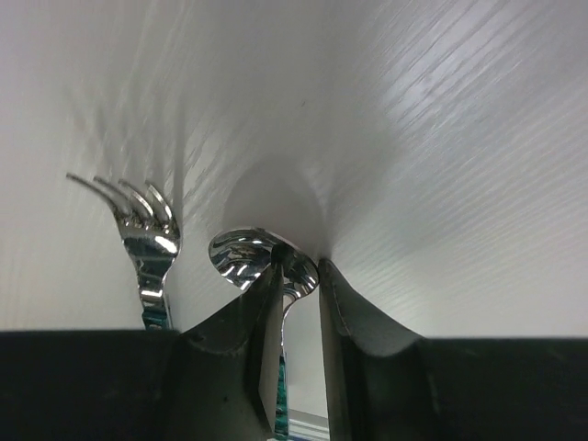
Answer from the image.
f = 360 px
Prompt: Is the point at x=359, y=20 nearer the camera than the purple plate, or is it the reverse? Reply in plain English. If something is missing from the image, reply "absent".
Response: absent

Prompt: Distance between the point at x=550, y=92 and the silver fork at x=148, y=231 please
Reply in plain English. If something is missing from the image, reply "absent".
Response: 0.128 m or so.

Prompt: Camera-to-silver spoon range? Reply in plain English. If something is missing from the image, reply "absent".
Response: The silver spoon sits about 0.137 m away.

